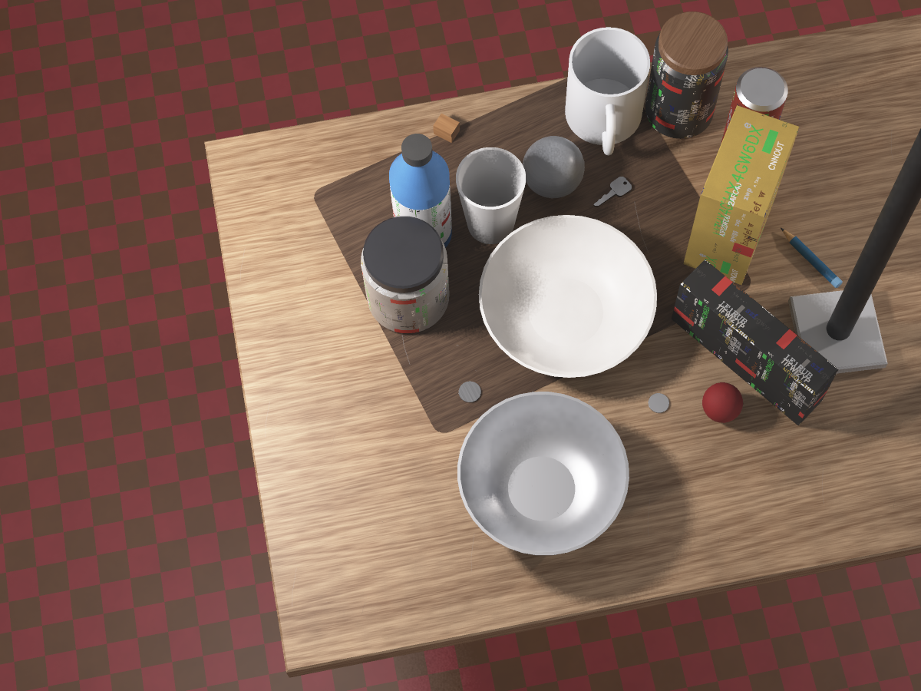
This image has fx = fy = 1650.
**Question:** dist the spot at pixel (445,87) to the block at (446,127)?
[1] 0.59 m
[2] 0.93 m
**Answer:** 2

**Question:** dist the spot at pixel (655,21) to the bowl at (543,473)?
[1] 2.41 m
[2] 1.30 m
**Answer:** 2

**Question:** dist the jar at (686,74) to the spot at pixel (820,340)?
[1] 0.45 m
[2] 0.31 m
**Answer:** 2

